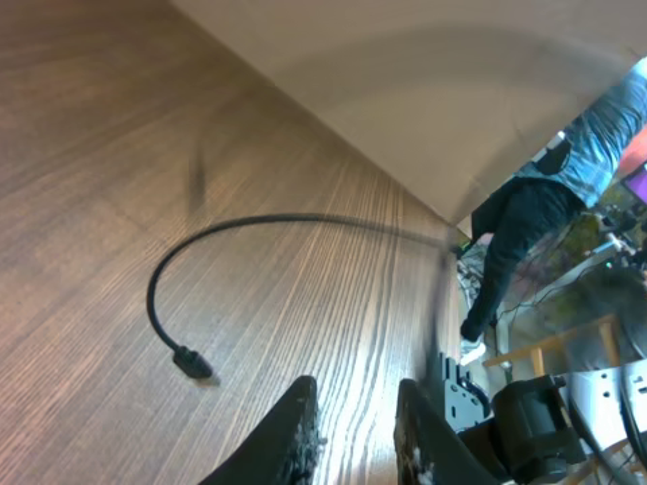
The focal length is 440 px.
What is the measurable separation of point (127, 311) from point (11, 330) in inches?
3.21

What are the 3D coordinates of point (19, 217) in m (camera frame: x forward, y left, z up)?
(0.395, 0.259, 0.021)

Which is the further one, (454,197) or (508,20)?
(454,197)

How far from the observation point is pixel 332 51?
0.77 m

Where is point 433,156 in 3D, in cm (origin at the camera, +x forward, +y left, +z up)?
(83.5, -21.5, 16.6)

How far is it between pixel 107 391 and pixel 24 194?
19.6 cm

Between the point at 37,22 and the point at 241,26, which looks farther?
the point at 241,26

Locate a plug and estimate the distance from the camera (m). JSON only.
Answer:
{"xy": [193, 363], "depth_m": 0.399}

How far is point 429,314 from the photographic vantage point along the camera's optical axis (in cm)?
65.9

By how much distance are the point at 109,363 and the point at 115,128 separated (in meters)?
0.29

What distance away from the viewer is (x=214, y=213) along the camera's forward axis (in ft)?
1.74

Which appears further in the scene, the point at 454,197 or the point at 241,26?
the point at 454,197

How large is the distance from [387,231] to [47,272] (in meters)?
0.50

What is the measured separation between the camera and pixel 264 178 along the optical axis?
0.63 m

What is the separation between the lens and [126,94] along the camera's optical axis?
0.57 meters

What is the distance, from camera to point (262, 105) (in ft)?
2.47

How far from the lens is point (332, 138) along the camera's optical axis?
0.83 m

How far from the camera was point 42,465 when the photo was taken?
0.30m
